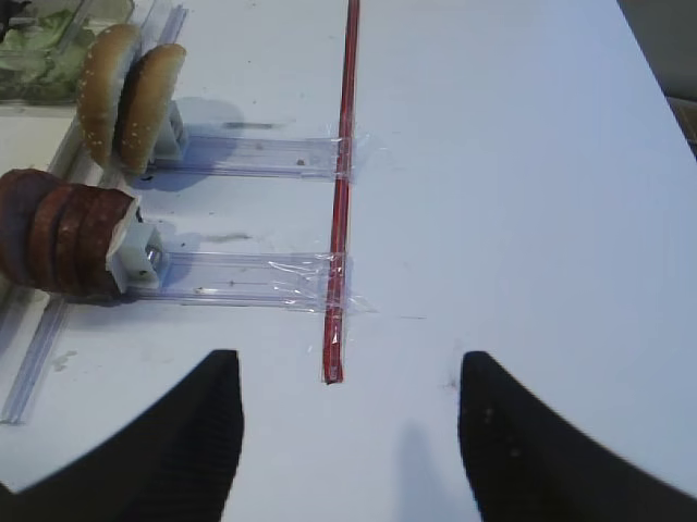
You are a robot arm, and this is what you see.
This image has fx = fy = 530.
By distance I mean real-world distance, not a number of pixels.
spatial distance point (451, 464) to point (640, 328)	146mm.
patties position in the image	(60, 243)
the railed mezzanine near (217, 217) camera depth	Railed mezzanine not visible.
